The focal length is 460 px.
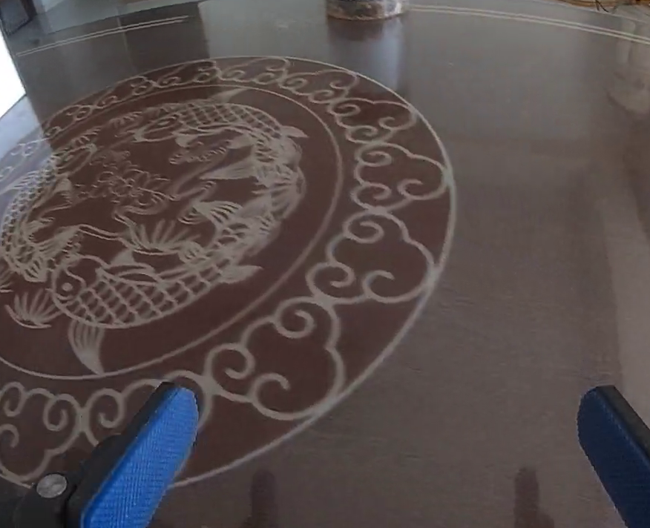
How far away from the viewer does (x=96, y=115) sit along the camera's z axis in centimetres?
32.3

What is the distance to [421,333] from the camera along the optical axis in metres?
0.164

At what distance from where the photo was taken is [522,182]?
20.8 centimetres

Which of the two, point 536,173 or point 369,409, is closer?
point 369,409

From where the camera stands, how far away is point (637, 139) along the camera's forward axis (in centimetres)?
22.1

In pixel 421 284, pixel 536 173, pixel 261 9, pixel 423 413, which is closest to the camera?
pixel 423 413

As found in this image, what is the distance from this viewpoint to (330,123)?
0.261 meters

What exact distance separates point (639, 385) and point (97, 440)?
0.669ft

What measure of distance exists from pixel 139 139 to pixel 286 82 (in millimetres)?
111

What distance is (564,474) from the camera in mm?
121

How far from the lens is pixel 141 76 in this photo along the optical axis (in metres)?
0.359

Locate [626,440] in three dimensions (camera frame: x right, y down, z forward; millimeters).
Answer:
(61, 38, 74)

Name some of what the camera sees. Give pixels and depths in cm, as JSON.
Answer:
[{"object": "medallion", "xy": [184, 222], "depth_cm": 22.1}]

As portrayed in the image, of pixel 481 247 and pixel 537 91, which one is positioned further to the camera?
pixel 537 91

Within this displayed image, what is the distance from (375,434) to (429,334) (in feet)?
0.140

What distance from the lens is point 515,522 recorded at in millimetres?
114

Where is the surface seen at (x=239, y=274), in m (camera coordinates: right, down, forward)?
(-0.037, 0.005, 0.194)

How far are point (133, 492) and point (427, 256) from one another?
14.5 cm
